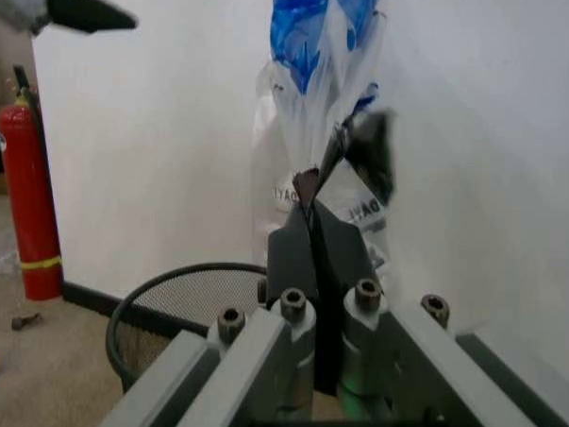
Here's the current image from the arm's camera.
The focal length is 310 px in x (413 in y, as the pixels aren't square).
As seen in the photo, which lies farther from the camera: point (265, 45) or the bin at (179, 302)? -> That would be point (265, 45).
Estimate the camera's range to point (206, 145). Give it in centimetres. -> Around 63.3 centimeters.
For the log: distance between the bin at (179, 302) and point (232, 85)? Give it in centimetres. -> Straight line: 32.7 centimeters.
Along the viewing direction, how far away is point (232, 85)? Give it in centimetres. -> The camera is 59.2 centimeters from point (232, 85).
